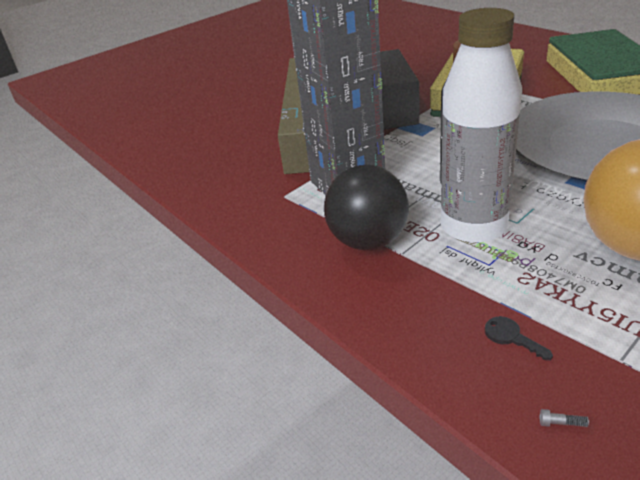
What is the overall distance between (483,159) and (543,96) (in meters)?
0.251

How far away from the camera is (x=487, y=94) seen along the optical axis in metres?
0.342

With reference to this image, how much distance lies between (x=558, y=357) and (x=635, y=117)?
282mm

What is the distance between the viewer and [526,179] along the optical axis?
457 mm

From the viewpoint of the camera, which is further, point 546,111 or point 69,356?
point 69,356

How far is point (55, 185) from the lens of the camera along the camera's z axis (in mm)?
2050

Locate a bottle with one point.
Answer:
[480, 128]

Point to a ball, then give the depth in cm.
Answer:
[366, 207], 37.0 cm

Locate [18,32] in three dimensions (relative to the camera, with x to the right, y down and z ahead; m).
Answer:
(-1.842, -1.268, 3.655)

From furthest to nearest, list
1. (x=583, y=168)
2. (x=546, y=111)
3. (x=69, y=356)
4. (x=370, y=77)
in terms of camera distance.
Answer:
(x=69, y=356), (x=546, y=111), (x=583, y=168), (x=370, y=77)

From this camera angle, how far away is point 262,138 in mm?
561

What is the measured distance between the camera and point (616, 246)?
13.98 inches

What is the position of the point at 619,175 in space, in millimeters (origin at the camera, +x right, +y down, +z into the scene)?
(171, -37, 342)

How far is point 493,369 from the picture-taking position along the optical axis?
317mm

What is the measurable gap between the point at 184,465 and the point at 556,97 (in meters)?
0.932

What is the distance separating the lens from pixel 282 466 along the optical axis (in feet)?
3.608

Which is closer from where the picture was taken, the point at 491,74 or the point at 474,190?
the point at 491,74

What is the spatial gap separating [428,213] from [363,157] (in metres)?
0.062

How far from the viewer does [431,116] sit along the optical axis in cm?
55.8
